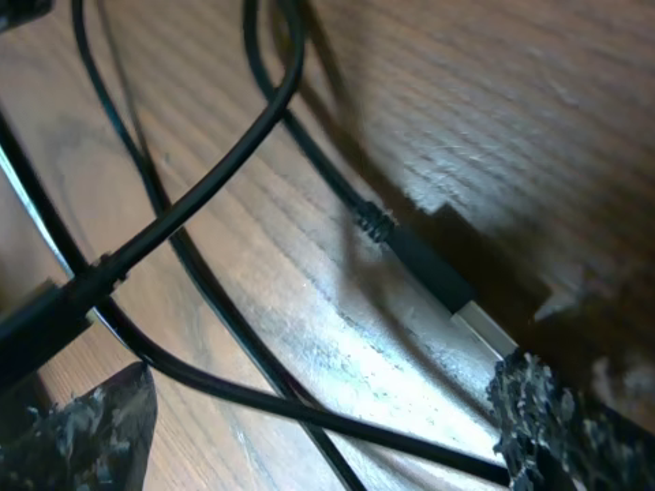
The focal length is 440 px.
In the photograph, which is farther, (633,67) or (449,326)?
(449,326)

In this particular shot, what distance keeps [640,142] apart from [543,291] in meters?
0.03

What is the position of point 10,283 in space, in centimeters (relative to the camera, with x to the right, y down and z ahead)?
(-20.0, 2.4, 27.1)

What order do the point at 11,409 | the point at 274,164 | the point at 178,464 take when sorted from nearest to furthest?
the point at 274,164
the point at 178,464
the point at 11,409

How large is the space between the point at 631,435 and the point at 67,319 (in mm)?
101

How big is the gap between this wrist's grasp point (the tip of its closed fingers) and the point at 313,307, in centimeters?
3.7

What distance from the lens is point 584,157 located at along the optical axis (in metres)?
0.08

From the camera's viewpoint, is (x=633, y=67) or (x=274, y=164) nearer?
(x=633, y=67)

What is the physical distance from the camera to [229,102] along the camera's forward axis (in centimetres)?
13.4

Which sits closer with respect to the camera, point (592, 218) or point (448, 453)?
point (592, 218)

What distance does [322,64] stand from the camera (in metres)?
0.11

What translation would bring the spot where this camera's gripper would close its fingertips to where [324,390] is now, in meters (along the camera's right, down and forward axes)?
(0.002, 0.009, 0.036)

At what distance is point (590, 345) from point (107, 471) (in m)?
0.09

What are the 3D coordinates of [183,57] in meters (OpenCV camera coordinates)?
(-0.047, -0.061, 0.142)

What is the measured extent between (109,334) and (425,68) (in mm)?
181

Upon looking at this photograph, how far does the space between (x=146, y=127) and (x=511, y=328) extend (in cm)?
13.8

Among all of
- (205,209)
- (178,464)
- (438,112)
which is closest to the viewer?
(438,112)

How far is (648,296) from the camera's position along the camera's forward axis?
8.1 cm

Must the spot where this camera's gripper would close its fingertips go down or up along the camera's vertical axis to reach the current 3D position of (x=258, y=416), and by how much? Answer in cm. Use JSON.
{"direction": "down", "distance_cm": 2.4}

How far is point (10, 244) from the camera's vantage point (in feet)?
0.85

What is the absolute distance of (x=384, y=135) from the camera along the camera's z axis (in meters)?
0.11

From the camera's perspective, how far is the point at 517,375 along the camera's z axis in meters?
0.09

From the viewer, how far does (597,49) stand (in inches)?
3.13

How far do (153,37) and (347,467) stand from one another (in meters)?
0.15

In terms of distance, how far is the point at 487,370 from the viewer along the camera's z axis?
10.1 centimetres

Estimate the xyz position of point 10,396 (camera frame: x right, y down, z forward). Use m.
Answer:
(-0.197, 0.094, 0.267)

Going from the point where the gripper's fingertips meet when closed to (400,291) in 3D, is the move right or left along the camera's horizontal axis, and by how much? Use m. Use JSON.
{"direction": "right", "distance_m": 0.021}
